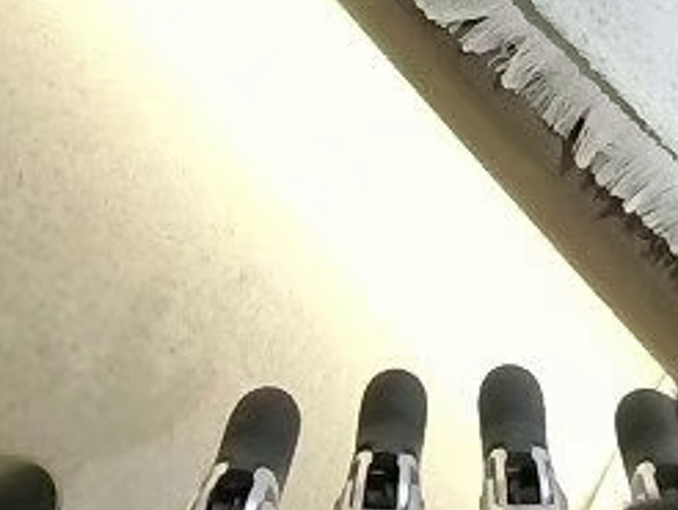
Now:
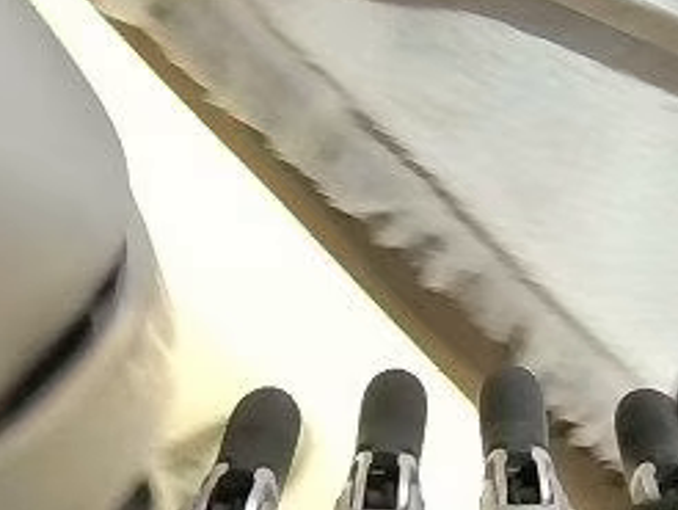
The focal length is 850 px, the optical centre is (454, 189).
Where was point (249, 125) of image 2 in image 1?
out of view
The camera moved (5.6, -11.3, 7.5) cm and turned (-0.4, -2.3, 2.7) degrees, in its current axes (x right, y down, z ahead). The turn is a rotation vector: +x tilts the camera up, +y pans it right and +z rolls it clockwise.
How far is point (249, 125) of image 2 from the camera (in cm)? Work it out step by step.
In image 1: out of view, so can't triangulate
Depth by eye ≈ 43.0 cm
